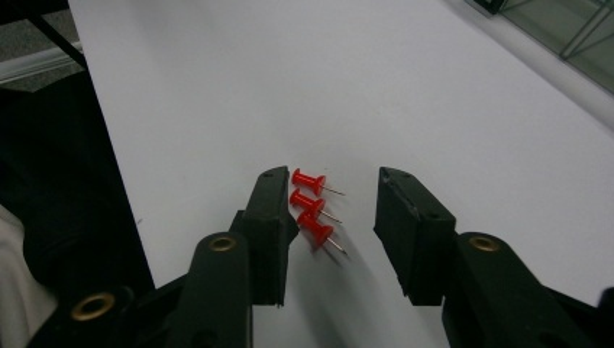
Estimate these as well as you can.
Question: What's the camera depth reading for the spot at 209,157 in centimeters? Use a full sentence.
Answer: Looking through the camera, the spot at 209,157 is about 14.1 cm away.

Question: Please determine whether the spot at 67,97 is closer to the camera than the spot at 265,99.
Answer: No.

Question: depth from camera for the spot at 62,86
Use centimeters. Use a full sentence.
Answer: The range from the camera to the spot at 62,86 is 26.3 cm.

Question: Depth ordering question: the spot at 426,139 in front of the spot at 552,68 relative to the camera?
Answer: Yes.

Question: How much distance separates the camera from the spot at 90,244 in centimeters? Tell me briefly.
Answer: The spot at 90,244 sits 15.5 cm from the camera.

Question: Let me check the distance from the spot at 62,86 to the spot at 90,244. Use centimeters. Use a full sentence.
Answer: The segment joining the spot at 62,86 and the spot at 90,244 has a length of 18.2 cm.

